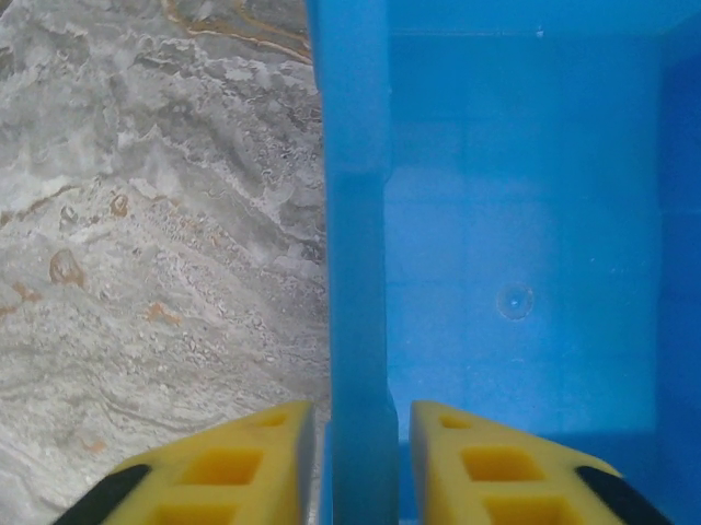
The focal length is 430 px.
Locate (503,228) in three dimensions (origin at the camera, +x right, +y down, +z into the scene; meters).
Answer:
(0.061, -0.015, 0.177)

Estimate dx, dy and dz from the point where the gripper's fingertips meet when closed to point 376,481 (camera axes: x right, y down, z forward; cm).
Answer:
(0.2, 0.0, -2.4)

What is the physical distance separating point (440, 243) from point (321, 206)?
0.051 meters

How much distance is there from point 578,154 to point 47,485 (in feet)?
0.858

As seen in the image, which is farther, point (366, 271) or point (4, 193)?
point (4, 193)

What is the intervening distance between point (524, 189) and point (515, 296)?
1.75 inches

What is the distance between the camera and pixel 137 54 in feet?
0.563

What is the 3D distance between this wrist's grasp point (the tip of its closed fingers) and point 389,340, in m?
0.086

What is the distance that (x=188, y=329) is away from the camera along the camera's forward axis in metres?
0.178

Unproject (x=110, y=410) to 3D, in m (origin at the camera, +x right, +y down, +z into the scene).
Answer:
(-0.103, 0.062, 0.178)

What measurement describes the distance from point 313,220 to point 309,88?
0.177ft

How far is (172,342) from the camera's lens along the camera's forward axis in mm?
178

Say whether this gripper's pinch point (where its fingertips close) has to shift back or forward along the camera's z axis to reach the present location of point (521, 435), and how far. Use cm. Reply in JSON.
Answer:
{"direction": "back", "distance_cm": 2.1}

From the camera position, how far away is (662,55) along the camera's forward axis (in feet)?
0.566

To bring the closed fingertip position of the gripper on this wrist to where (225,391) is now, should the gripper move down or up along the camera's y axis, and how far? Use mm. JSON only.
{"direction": "down", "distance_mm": 19}

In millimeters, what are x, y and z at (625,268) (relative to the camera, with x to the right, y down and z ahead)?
(114, 2, 179)

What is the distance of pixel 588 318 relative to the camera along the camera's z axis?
180mm

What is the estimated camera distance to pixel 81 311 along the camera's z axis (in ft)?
0.576

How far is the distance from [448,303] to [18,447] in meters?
0.189

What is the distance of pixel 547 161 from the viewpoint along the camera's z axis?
0.177m

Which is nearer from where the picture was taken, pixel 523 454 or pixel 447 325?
pixel 523 454

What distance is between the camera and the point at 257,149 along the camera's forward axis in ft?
0.575

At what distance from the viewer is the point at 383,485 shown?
2.71 inches

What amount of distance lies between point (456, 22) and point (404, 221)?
80mm
